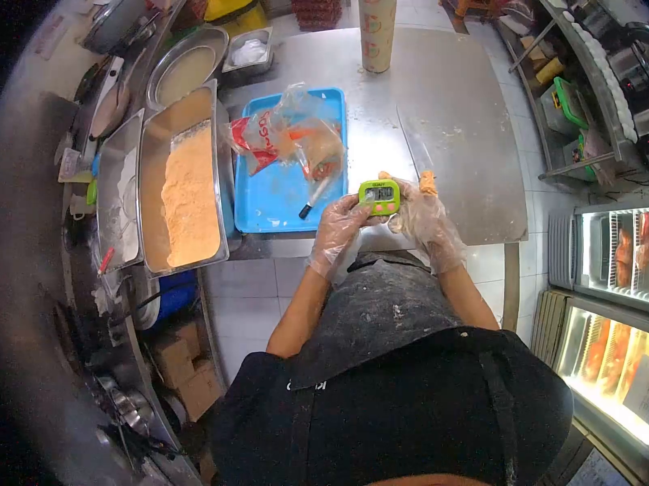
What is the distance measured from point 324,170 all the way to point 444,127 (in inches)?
14.53

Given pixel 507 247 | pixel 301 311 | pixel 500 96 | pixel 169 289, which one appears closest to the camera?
pixel 301 311

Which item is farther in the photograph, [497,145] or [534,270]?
[534,270]

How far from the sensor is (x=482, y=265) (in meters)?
1.39

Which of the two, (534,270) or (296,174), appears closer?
(296,174)

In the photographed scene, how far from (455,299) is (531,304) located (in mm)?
1513

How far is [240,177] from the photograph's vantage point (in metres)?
0.65

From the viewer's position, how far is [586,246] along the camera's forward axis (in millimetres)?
864

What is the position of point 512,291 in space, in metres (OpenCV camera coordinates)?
(1.211, 0.317, 1.254)

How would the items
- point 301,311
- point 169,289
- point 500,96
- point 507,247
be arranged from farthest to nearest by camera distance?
point 507,247, point 169,289, point 500,96, point 301,311

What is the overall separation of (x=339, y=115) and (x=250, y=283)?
1340 millimetres

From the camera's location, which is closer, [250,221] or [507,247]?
[250,221]

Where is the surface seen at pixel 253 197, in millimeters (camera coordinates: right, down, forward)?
(-200, -126, 673)

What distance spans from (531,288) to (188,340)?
2228 millimetres

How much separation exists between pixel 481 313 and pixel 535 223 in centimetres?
147.0

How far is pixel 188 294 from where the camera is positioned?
1291 millimetres

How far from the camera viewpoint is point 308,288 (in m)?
0.40

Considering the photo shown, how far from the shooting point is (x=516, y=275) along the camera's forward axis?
4.197 ft

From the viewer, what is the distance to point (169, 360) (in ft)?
3.48

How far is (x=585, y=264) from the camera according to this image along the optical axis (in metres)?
0.87

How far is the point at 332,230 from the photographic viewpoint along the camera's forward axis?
39.3 cm

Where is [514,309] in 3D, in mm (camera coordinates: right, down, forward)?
(1239, 443, 1240)

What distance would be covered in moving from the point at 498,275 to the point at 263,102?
1.61m
